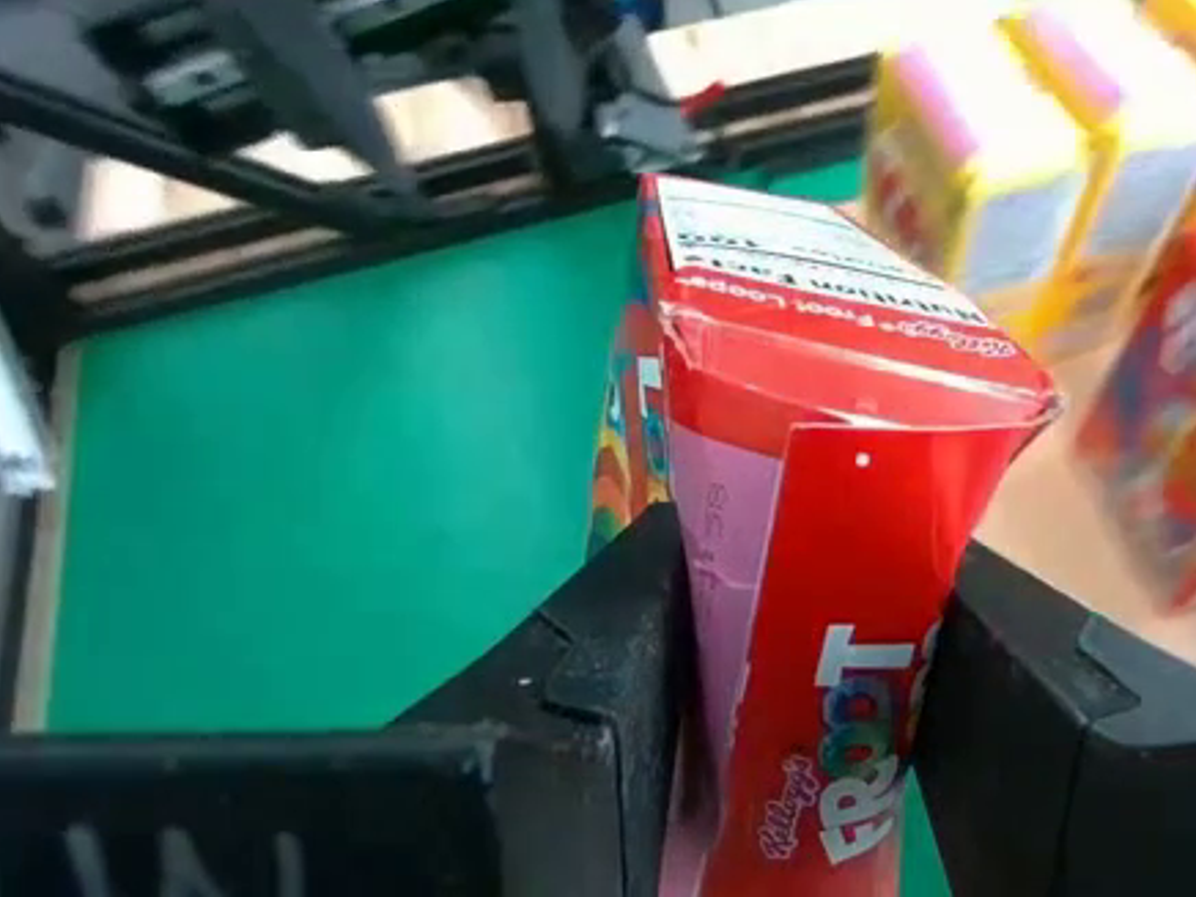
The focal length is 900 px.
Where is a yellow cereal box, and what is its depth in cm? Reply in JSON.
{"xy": [977, 141], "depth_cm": 26.2}
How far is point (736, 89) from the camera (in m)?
0.672
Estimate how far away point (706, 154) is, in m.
0.634
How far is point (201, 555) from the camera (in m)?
0.493
